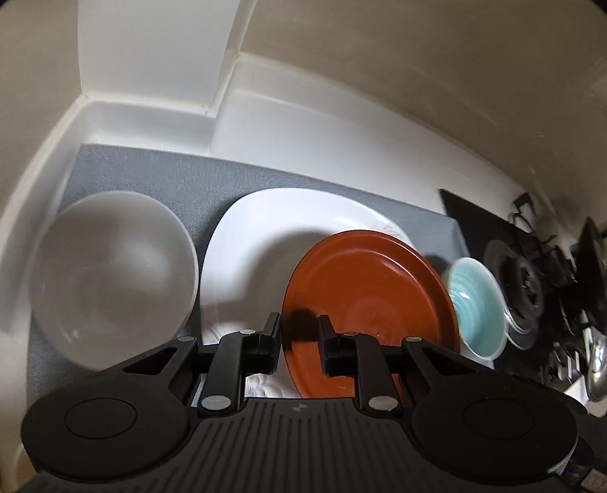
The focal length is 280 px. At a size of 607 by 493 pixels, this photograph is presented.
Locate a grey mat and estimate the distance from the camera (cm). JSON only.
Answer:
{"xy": [152, 175], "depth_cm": 23.0}

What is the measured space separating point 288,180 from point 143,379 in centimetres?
25.2

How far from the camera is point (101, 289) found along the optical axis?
0.161 metres

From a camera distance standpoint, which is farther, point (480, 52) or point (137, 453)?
point (480, 52)

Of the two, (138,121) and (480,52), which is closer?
(138,121)

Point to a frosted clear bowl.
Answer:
(114,277)

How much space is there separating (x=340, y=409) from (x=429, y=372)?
0.097 feet

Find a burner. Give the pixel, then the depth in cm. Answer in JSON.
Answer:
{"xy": [527, 284], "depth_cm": 36.4}

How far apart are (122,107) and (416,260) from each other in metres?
0.302

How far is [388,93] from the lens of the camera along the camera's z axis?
0.368 metres

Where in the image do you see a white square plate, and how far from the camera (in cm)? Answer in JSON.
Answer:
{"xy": [258, 235], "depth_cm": 22.7}

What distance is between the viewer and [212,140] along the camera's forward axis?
286 mm

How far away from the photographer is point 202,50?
0.185 meters

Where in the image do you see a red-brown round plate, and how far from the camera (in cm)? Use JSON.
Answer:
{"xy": [364, 296], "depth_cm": 18.6}

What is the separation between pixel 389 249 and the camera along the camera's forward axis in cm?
20.0

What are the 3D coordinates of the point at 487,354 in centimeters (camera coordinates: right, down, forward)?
(20.7, 11.3, 25.4)

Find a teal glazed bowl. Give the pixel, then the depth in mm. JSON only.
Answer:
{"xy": [474, 303], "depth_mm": 312}

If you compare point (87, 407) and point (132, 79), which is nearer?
point (87, 407)

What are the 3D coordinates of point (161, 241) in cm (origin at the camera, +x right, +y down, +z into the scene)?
(-9.4, -0.8, 17.4)

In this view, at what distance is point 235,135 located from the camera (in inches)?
12.02

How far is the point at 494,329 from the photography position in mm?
286

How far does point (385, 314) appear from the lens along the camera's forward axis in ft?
0.616
